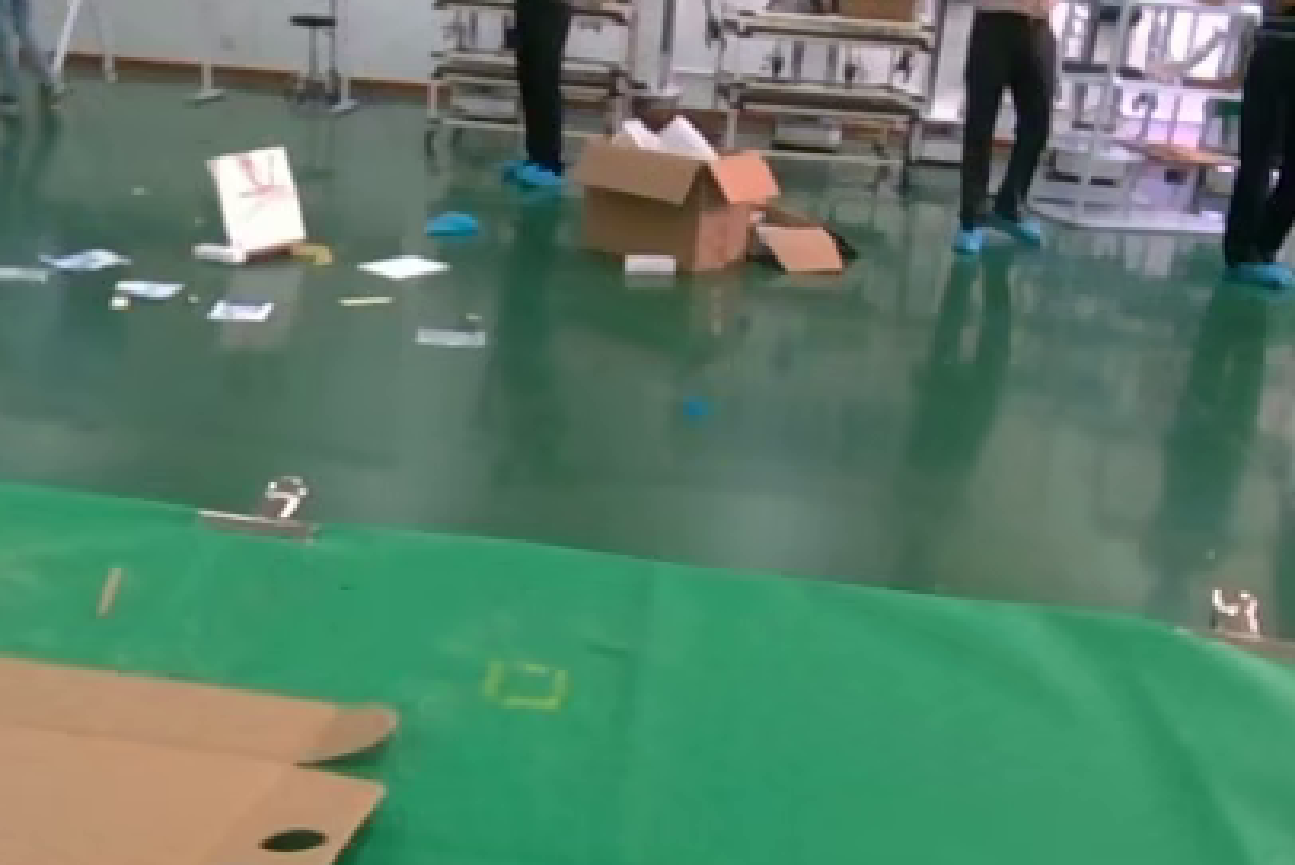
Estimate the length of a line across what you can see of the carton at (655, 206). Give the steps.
Real span ≈ 57.5 cm
Edge pixels: (585, 201), (751, 214)
Span in pixels = √((751 − 585)² + (214 − 201)²) = 167 px
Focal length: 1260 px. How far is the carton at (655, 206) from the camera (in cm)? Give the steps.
Distance = focal length × real span ÷ span in pixels = 1260 × 57.5 ÷ 167 = 433.8 cm
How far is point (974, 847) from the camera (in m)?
0.54
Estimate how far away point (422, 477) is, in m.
2.61
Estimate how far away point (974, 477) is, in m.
2.71
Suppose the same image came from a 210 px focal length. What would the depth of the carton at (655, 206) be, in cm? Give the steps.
Distance = focal length × real span ÷ span in pixels = 210 × 57.5 ÷ 167 = 72.3 cm
